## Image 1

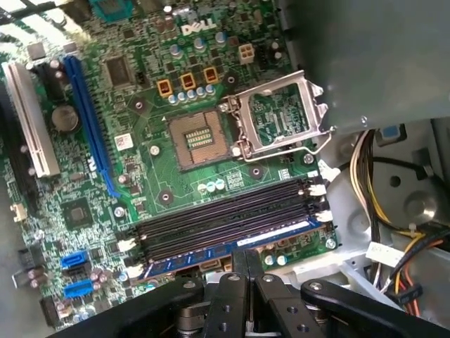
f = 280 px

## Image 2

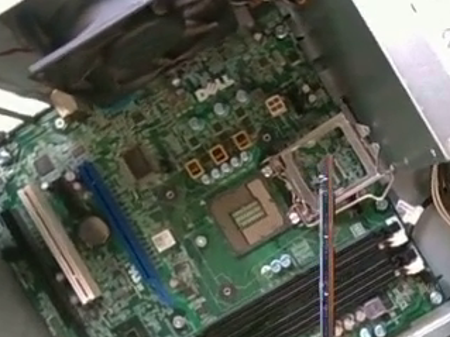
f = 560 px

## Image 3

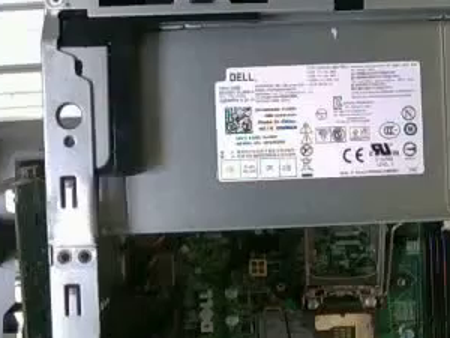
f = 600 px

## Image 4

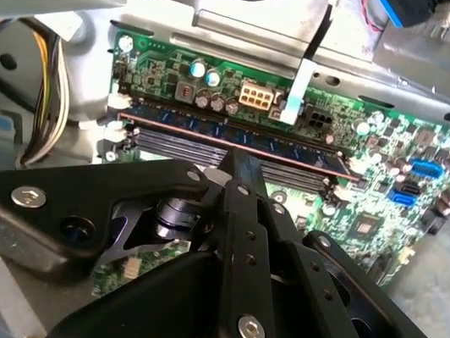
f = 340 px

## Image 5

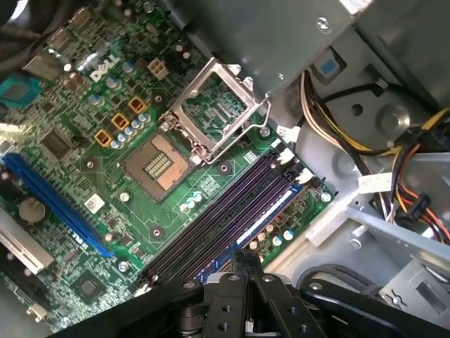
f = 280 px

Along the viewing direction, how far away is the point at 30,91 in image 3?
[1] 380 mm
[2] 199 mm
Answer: [1] 380 mm
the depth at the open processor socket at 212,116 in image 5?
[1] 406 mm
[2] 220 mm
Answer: [2] 220 mm
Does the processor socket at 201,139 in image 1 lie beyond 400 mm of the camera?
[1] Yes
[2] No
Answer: [2] No
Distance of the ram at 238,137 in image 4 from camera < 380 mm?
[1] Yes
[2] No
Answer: [1] Yes
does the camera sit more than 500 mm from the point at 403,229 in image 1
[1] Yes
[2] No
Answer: [2] No
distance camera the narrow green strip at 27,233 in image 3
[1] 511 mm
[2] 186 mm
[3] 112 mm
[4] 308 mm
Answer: [4] 308 mm
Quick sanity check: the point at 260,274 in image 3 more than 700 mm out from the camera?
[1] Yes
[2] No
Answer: [2] No
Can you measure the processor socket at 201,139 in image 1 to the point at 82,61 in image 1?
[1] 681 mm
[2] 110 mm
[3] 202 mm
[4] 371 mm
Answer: [2] 110 mm
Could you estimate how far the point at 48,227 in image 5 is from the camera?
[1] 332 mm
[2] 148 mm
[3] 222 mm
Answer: [3] 222 mm
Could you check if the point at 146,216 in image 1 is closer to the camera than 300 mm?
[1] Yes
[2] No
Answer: [1] Yes
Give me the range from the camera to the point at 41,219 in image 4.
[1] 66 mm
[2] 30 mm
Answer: [1] 66 mm
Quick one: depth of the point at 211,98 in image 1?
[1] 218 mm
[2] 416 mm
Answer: [1] 218 mm
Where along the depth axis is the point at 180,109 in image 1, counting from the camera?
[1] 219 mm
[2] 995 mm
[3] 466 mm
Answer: [1] 219 mm
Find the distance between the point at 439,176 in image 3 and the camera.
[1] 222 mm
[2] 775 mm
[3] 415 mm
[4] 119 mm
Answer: [1] 222 mm
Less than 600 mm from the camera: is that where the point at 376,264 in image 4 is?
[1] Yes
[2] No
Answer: [1] Yes
